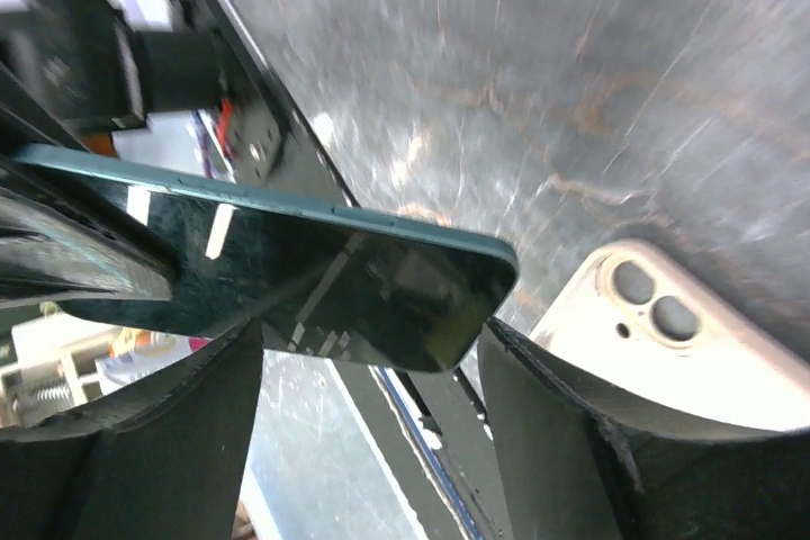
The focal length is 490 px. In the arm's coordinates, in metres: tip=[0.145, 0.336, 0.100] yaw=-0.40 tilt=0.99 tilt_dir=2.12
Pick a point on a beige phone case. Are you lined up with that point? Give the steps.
Beige phone case: pixel (720, 374)
Going straight down, the gripper lands at: (370, 326)
Error right in the picture ≈ 0.071 m
Error up in the picture ≈ -0.020 m
Picture right, in the arm's axes = (cos(yaw), sin(yaw)) = (cos(-0.40), sin(-0.40)) = (0.921, -0.389)
Picture up, in the arm's axes = (-sin(yaw), cos(yaw)) = (0.389, 0.921)
Move = error right × picture right + error up × picture up = 0.071 × (0.921, -0.389) + (-0.020) × (0.389, 0.921) = (0.058, -0.046) m
New position = tip + move = (0.145, 0.336) + (0.058, -0.046) = (0.203, 0.290) m
Distance to move = √(0.058² + (-0.046)²) = 0.074 m
Lined up (within 0.02 m)? 0.074 ≥ 0.02, so no
